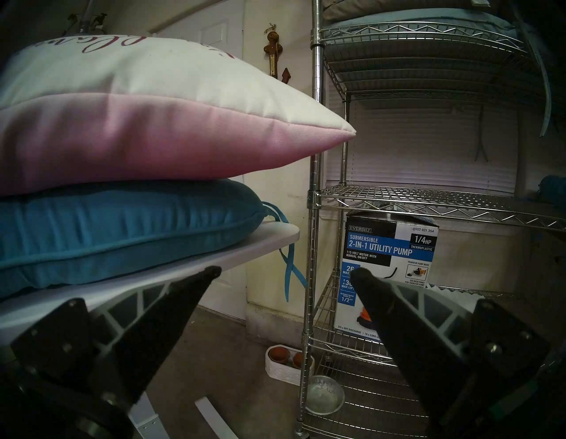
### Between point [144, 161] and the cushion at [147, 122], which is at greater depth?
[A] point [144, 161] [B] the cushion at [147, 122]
A

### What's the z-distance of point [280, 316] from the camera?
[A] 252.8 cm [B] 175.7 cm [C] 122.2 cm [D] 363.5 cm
C

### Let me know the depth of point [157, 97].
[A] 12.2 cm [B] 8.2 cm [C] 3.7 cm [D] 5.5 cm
A

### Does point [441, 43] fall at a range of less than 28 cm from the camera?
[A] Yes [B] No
B

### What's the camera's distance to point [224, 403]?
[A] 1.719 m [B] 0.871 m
B

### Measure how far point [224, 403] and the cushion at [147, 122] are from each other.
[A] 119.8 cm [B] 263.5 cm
A

